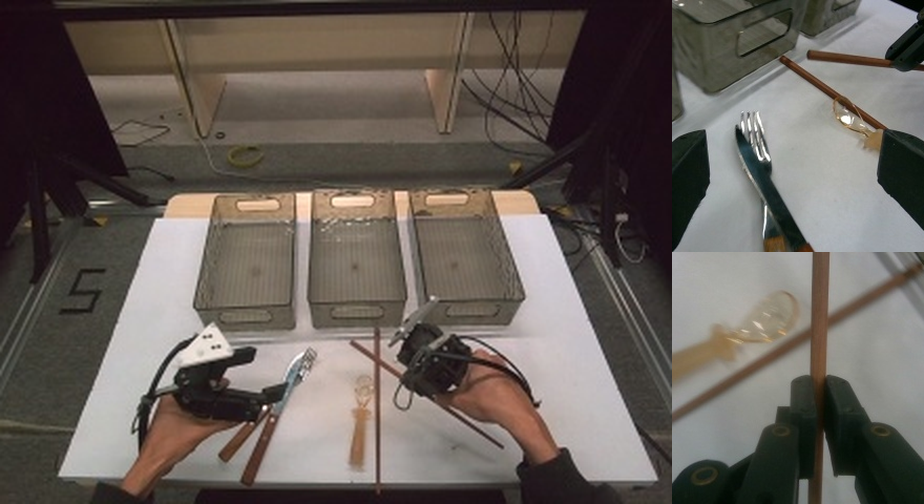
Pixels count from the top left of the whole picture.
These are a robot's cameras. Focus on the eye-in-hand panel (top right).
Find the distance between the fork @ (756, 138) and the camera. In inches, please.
approx. 8.0 inches

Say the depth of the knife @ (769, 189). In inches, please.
approx. 6.6 inches

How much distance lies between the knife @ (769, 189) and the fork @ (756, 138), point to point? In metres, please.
approx. 0.053 metres

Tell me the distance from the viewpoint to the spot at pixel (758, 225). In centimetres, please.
approx. 16.0 centimetres

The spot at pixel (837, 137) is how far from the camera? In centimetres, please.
approx. 22.9 centimetres

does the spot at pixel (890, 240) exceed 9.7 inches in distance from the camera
no

